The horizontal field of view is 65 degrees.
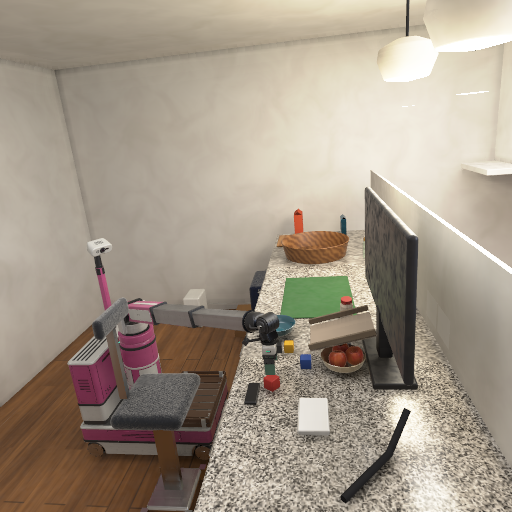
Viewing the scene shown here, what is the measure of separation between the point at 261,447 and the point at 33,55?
3.647 m

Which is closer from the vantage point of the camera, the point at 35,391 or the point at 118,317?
the point at 118,317

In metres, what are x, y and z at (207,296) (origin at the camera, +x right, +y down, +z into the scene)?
(-0.563, 0.470, 4.678)

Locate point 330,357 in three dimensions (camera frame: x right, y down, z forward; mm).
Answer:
(313, 426, 1692)

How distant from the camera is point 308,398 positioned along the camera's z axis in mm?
1525

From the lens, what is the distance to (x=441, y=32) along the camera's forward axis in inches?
50.15

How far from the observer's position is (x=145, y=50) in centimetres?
360.6

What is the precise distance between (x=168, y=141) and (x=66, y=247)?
1.526m

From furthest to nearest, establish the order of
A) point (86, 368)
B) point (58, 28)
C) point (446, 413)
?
point (58, 28), point (86, 368), point (446, 413)

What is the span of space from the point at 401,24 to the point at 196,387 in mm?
3424

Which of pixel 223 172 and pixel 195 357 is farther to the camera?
pixel 223 172

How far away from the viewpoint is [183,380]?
2149mm

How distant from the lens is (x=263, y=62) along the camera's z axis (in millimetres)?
3844

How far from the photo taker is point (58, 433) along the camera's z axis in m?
2.878

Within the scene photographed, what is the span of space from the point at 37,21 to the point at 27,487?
2.866m

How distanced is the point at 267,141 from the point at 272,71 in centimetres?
64.6

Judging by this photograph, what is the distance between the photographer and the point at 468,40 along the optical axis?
4.051 ft

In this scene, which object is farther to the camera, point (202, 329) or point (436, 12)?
point (202, 329)

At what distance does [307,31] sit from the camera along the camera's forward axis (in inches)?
135.72

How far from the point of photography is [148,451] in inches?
99.92

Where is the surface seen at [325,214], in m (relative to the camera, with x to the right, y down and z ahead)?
(0.726, -0.433, 4.212)

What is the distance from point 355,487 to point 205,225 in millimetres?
3525

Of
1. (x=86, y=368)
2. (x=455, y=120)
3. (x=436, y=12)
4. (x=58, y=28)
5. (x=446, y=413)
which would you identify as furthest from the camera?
(x=455, y=120)
